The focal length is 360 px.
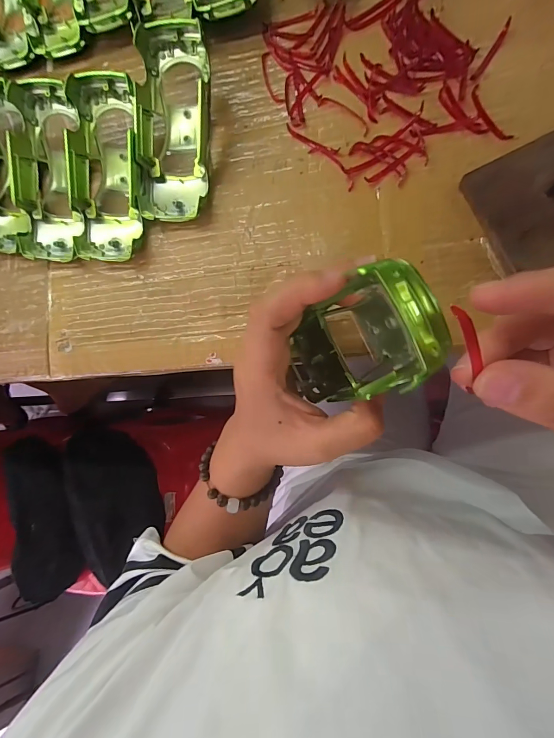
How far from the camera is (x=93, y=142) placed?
290 mm

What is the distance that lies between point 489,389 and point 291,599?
13.5 cm

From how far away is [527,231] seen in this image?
0.745 feet

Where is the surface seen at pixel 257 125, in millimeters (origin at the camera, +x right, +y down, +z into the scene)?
(-15, -191, 282)

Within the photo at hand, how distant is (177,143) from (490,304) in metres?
0.279

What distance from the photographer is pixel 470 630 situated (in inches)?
6.30

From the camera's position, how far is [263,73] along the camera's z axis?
28.3cm

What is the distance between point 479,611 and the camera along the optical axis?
0.551ft

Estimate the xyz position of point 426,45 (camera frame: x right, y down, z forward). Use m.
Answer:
(0.106, -0.229, 0.255)

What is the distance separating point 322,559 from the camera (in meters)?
0.193

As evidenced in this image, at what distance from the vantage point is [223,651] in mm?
163

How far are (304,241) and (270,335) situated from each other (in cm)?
13.1

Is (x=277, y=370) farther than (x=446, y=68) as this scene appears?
No

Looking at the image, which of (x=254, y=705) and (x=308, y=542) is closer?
(x=254, y=705)

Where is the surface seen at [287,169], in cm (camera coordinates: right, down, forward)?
(0.8, -15.2, 27.4)

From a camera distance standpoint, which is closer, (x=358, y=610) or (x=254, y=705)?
(x=254, y=705)

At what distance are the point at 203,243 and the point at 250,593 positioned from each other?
0.789 ft

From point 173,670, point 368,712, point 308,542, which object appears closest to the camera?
point 368,712

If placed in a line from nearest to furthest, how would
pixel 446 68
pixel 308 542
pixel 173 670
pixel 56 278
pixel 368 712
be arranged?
pixel 368 712, pixel 173 670, pixel 308 542, pixel 446 68, pixel 56 278

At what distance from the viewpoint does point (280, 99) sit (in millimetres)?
279

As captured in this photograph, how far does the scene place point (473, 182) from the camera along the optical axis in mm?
237

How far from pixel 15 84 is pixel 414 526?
0.422m

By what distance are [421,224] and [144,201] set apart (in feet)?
0.683
